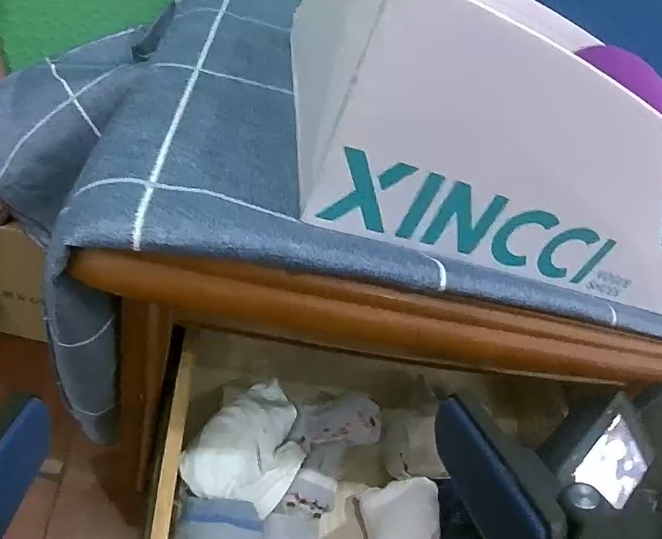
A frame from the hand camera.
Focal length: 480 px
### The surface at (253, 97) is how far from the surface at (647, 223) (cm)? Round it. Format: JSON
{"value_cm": 24}

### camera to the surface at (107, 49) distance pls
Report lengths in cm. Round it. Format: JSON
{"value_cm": 45}

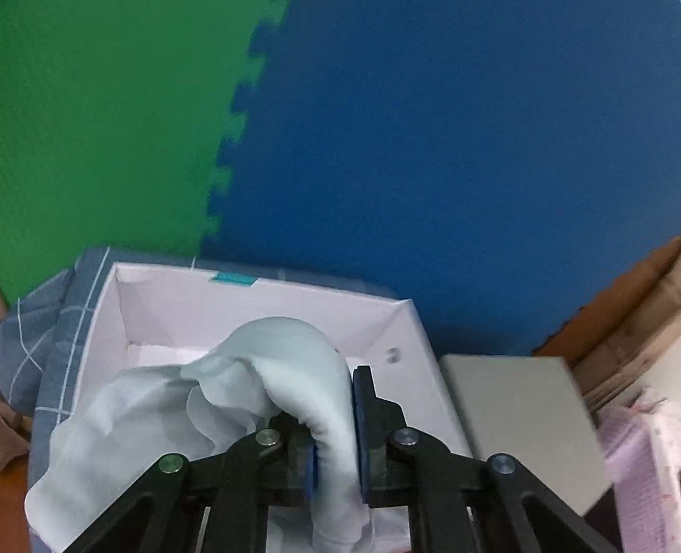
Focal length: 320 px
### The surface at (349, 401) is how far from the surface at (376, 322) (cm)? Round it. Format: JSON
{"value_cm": 26}

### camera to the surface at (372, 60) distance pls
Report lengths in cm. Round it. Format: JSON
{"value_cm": 28}

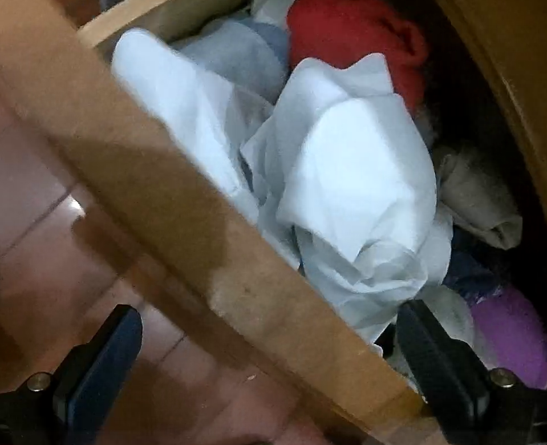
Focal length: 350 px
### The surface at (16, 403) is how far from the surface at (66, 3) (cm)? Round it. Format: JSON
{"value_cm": 51}

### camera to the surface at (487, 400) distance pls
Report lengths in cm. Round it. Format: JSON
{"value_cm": 7}

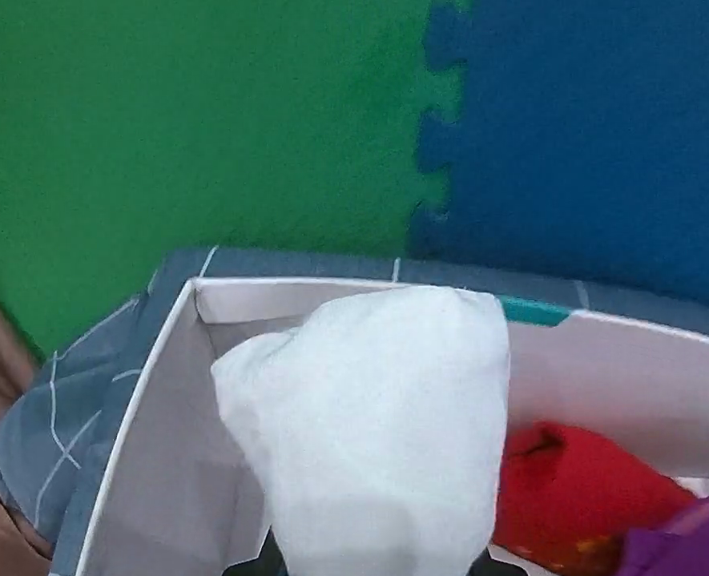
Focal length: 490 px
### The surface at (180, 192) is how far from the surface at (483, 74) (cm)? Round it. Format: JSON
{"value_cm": 23}

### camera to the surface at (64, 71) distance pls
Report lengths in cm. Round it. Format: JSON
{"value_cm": 30}

